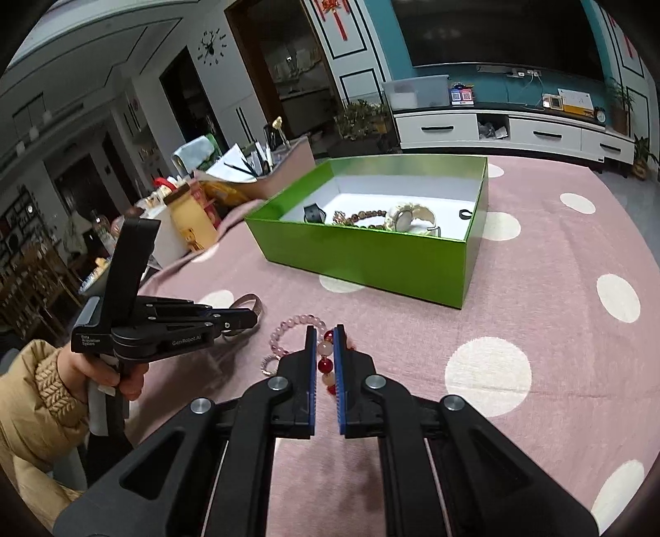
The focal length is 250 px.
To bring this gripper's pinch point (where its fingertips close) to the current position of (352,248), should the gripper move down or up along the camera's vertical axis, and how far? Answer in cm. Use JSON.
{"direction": "up", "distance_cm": 5.5}

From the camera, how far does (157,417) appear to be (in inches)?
7.76

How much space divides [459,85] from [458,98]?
0.129 meters

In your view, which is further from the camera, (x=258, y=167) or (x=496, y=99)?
(x=496, y=99)

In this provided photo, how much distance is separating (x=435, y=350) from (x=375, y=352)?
5.1cm

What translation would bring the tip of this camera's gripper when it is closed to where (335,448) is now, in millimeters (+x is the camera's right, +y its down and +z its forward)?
(5, 91, 18)

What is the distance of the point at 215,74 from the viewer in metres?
2.135

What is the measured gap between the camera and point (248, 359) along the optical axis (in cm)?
23.5

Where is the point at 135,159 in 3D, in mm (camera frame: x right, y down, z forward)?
(-3348, -1894, 3200)

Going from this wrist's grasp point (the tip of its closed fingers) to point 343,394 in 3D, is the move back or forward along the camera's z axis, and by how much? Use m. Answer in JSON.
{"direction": "back", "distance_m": 0.058}

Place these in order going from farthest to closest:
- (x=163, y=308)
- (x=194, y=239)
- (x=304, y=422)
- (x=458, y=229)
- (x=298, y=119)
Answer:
(x=298, y=119) → (x=194, y=239) → (x=458, y=229) → (x=163, y=308) → (x=304, y=422)

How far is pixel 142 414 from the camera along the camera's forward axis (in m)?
0.202

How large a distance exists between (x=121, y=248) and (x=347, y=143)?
188.6cm

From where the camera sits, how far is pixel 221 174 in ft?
1.604

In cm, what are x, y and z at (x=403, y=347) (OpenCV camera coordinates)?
(6.3, 6.6, 19.7)

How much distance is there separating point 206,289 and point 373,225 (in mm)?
266

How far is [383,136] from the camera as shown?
68.56 inches

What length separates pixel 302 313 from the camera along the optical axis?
0.264 m

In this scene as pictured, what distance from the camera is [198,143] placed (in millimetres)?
628

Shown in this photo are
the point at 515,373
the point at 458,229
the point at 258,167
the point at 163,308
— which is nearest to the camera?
the point at 515,373

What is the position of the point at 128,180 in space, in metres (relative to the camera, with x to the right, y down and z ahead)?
(-3.667, -1.612, 3.423)

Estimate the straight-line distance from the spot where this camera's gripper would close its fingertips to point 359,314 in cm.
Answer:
11.5

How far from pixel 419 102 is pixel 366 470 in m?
1.925

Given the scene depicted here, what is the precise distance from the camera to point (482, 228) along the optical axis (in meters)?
0.250

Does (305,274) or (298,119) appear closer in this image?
(305,274)

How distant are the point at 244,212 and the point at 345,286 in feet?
1.147

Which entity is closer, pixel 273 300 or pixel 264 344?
pixel 264 344
